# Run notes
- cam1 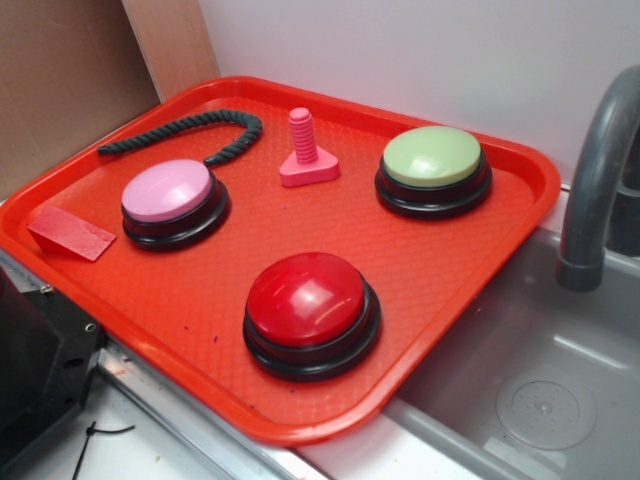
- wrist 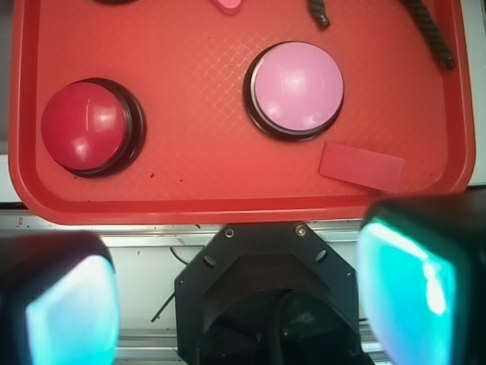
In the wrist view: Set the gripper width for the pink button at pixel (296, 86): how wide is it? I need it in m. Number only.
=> 0.075
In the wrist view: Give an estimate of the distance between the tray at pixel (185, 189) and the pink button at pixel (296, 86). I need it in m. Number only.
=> 0.131
